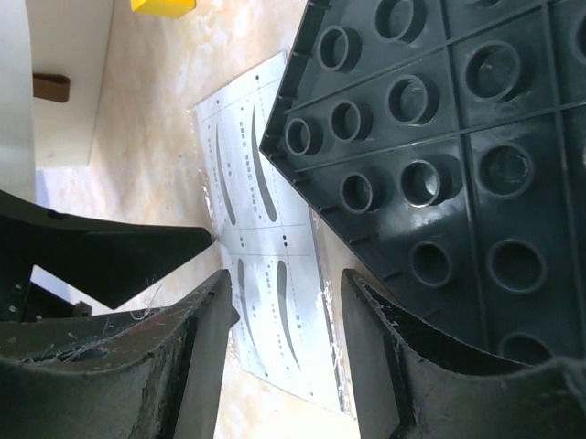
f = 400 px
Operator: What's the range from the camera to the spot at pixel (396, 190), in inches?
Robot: 4.7 in
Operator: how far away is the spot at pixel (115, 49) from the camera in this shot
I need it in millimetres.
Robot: 305 mm
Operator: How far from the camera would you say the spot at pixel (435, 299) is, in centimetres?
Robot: 11.4 cm
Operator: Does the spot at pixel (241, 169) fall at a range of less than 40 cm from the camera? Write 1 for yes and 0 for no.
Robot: 1
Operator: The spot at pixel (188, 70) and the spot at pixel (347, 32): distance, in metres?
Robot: 0.130 m
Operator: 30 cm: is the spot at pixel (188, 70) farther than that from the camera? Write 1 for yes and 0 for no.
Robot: 0
